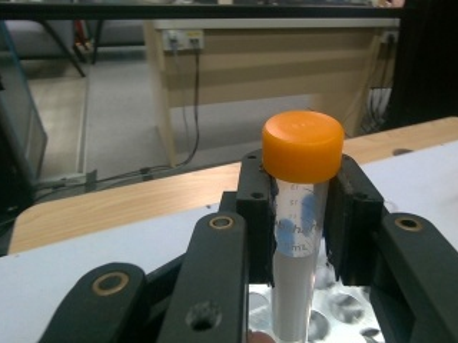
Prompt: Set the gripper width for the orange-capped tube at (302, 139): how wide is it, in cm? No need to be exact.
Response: 2

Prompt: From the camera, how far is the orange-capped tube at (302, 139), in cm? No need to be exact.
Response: 8

